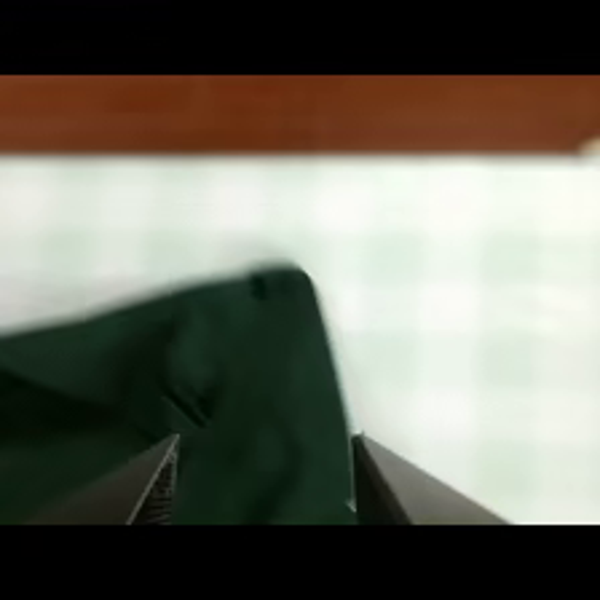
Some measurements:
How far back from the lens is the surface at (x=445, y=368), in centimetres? I'd say 42.1 centimetres.
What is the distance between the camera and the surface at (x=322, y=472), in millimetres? 407 millimetres.
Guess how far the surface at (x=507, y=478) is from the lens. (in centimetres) 40.3 centimetres.
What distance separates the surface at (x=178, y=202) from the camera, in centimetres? Around 46.3 centimetres.
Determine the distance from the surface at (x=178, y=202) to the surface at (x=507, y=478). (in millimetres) Roughly 302 millimetres.
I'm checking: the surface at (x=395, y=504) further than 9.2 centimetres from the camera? Yes
